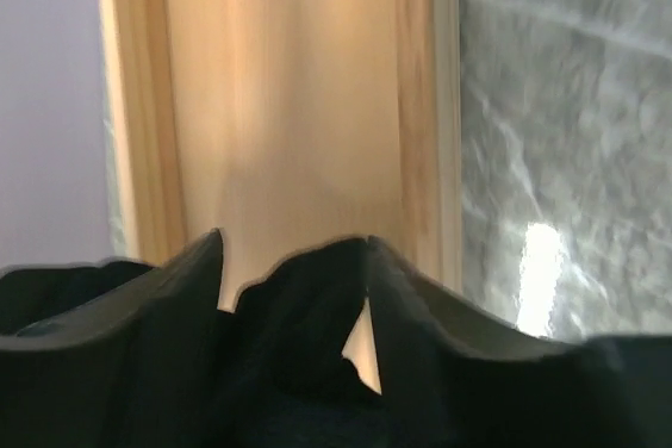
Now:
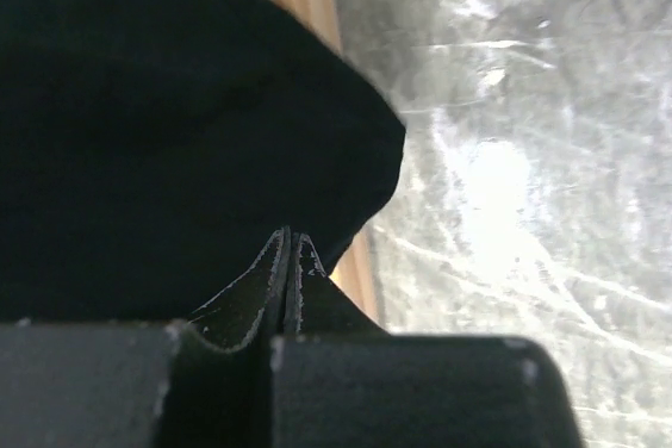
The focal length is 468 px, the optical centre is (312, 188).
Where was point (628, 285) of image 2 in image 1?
out of view
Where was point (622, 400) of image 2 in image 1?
out of view
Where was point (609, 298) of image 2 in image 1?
out of view
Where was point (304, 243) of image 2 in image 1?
on the gripper
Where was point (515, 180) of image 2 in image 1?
out of view
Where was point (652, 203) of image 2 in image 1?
out of view
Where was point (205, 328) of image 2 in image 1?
on the gripper
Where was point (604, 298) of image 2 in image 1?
out of view
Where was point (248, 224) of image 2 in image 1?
out of view
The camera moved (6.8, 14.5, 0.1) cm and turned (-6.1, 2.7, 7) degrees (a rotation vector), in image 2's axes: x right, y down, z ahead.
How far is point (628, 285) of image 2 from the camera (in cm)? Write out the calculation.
Match in image 1: out of view, so can't triangulate
Depth by eye ≈ 25.3 cm
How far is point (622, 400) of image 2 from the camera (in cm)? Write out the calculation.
Match in image 1: out of view, so can't triangulate
Depth by eye ≈ 27.3 cm
